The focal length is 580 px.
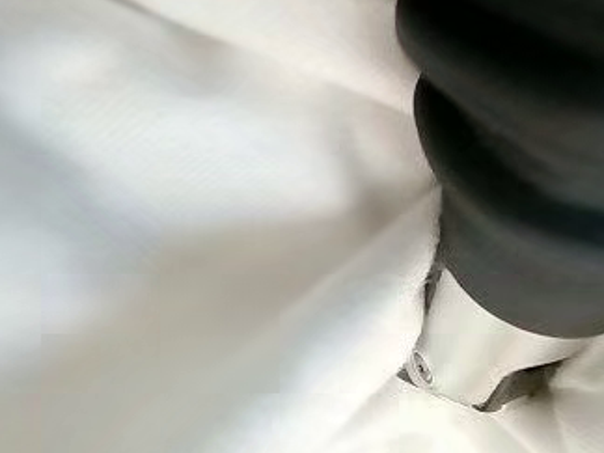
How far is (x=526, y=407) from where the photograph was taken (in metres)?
0.090

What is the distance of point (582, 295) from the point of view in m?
0.068

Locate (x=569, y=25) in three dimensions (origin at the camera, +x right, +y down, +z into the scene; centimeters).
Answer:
(2.1, -1.6, 4.8)

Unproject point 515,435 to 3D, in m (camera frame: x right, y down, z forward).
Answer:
(0.033, 0.033, 0.090)

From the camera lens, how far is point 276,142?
72 mm

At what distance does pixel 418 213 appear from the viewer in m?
0.074

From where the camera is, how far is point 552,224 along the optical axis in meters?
0.059

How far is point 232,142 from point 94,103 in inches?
0.63

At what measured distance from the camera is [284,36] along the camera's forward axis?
0.066 meters

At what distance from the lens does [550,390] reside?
8.7 cm

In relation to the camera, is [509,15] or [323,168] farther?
[323,168]

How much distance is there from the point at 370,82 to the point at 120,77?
2.8 centimetres

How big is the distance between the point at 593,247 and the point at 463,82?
0.83 inches

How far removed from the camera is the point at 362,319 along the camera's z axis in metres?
0.076

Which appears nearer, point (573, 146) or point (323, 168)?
point (573, 146)

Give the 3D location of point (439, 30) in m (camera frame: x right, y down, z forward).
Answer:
(0.013, -0.018, 0.057)

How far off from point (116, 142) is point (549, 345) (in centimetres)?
6.2

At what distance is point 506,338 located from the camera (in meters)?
0.081

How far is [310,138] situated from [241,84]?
1.0cm

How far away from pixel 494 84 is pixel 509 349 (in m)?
0.044
